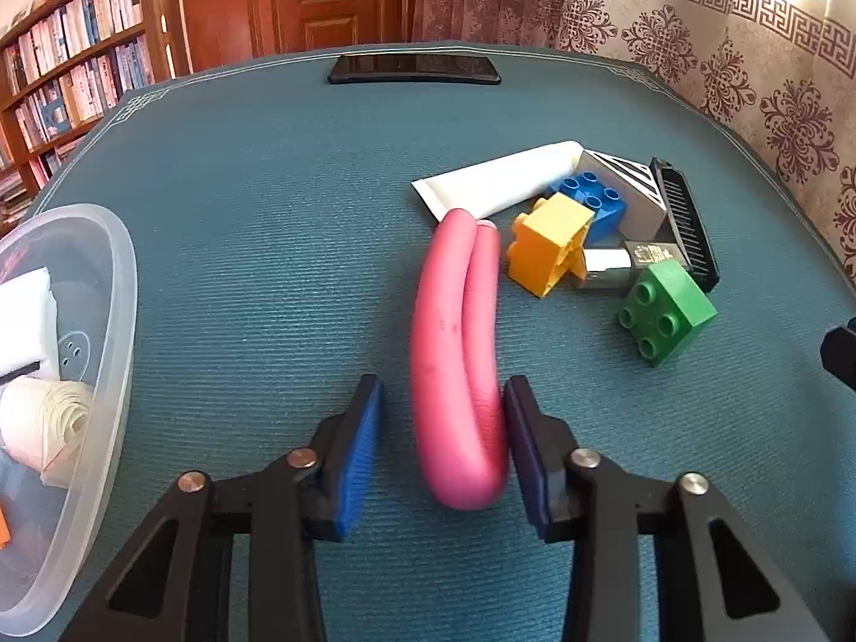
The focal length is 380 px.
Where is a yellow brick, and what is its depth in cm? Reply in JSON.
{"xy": [549, 250], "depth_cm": 14.1}
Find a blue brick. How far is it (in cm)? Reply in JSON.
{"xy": [595, 195], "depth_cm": 18.0}
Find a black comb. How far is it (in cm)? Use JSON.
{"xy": [685, 219], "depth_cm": 18.5}
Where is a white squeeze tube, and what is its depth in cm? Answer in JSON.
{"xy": [500, 179], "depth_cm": 18.6}
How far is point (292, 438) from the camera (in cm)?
11.3
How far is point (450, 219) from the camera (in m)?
0.15
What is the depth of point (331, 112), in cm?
26.8
